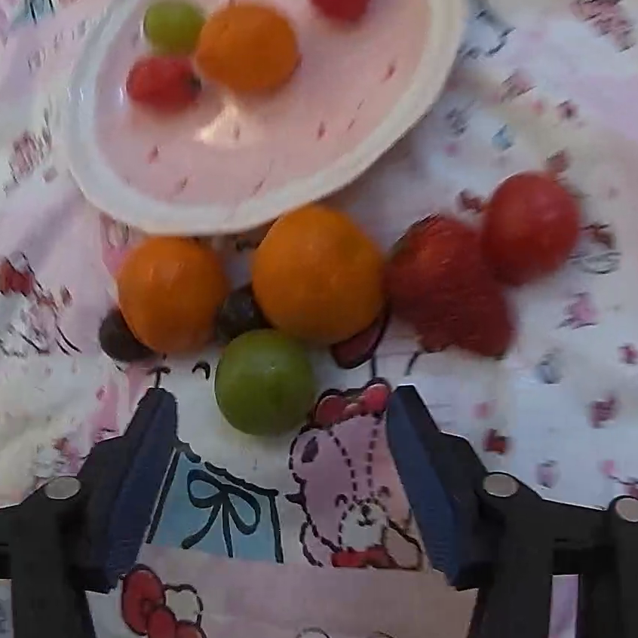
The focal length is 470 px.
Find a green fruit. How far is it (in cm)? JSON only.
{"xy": [264, 371], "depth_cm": 13.3}
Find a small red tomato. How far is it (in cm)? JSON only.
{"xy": [532, 218], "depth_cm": 11.9}
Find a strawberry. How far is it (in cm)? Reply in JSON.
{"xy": [440, 286], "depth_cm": 12.3}
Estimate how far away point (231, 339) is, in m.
0.156
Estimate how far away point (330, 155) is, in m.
0.170
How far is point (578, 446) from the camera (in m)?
0.107
